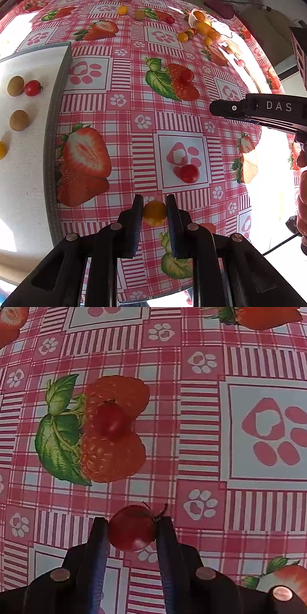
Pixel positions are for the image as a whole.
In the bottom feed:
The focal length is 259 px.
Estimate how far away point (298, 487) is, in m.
0.13
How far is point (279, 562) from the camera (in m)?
0.13
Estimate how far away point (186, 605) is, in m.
0.07
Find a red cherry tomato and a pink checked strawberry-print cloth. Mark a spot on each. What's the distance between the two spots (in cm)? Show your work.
Red cherry tomato: pixel (132, 527), depth ≈ 11.9 cm
Pink checked strawberry-print cloth: pixel (276, 435), depth ≈ 14.2 cm
Offset across the image ≈ 10.2 cm
Depth offset = 14.2 - 11.9 = 2.3 cm
Total distance = √(offset across the image² + depth offset²) = √(10.2² + 2.3²) = 10.5 cm
